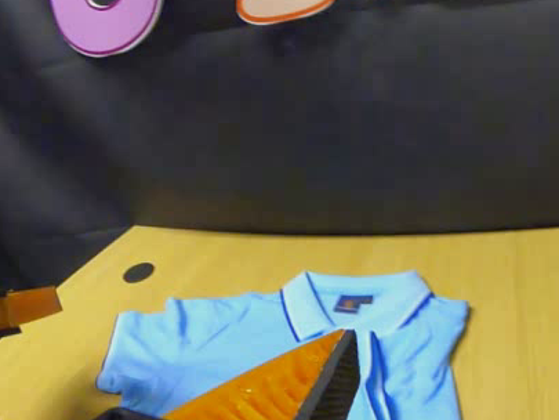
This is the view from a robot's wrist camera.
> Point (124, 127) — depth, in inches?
That's 24 inches.
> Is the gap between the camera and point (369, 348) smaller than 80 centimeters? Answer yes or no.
yes
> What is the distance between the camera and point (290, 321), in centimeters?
Depth: 47 centimeters.
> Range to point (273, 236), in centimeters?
65 centimeters, roughly.
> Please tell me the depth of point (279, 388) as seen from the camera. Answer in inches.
That's 5 inches.
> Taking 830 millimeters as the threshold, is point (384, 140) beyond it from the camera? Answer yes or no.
no
